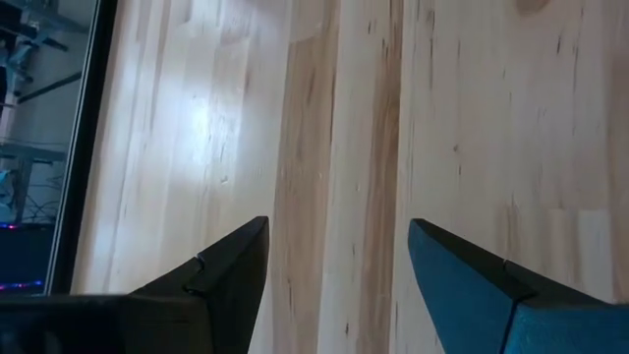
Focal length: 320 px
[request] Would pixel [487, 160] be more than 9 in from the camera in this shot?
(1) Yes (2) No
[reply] 2
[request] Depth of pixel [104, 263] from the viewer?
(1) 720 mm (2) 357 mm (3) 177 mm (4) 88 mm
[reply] 2
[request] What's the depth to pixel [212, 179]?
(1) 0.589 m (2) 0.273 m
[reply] 2
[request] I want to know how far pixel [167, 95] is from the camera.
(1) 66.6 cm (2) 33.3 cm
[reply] 2
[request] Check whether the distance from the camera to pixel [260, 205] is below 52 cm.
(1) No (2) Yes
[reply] 2
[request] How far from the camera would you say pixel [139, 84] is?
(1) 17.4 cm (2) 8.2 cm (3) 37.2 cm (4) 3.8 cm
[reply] 3
